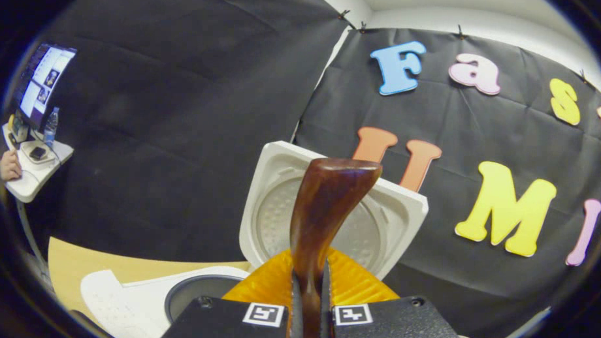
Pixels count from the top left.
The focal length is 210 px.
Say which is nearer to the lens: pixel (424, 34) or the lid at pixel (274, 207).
The lid at pixel (274, 207)

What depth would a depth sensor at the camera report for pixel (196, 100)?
About 63.5 cm

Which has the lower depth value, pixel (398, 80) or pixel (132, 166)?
Pixel (132, 166)

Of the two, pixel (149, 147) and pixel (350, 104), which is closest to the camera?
Pixel (149, 147)

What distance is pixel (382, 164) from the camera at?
About 66.3 cm

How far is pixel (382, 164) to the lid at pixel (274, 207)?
About 51.5 cm

